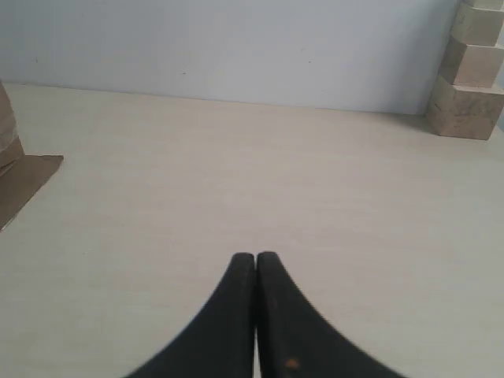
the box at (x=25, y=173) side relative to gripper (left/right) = left
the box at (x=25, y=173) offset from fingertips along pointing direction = 31.9 centimeters
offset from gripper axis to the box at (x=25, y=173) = 25.4 centimeters left, 8.2 centimeters down
